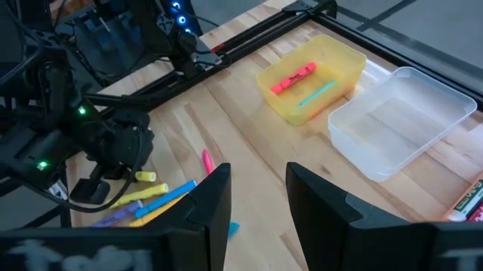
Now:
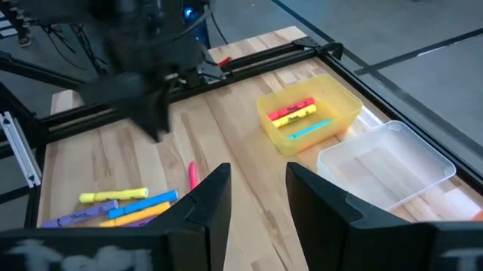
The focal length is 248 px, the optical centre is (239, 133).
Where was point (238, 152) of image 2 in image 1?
[247, 131]
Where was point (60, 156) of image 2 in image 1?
[80, 169]
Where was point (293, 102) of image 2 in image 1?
[293, 70]
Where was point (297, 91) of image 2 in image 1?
[296, 58]
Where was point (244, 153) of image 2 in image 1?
[253, 132]
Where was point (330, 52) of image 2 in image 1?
[323, 11]
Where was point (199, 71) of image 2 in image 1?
[194, 60]
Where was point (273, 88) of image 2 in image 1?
[271, 61]
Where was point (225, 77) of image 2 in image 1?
[220, 60]
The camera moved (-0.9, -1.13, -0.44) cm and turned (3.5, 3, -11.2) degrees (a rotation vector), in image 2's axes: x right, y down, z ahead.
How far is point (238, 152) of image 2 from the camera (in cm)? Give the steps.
Same point in image 1: (247, 131)
Lens distortion: small
Without the rotation = (247, 131) rotated by (-3.5, -3, 11.2) degrees = (233, 146)
Shift in y = 146 - 152 = -6 px, too small to triangulate
Estimated depth ≈ 50.6 cm
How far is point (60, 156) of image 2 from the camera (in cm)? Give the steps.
Same point in image 1: (80, 169)
Lens distortion: small
Without the rotation = (80, 169) rotated by (-3.5, -3, 11.2) degrees = (54, 152)
Shift in x = 54 - 60 = -6 px, too small to triangulate
Estimated depth ≈ 52.6 cm
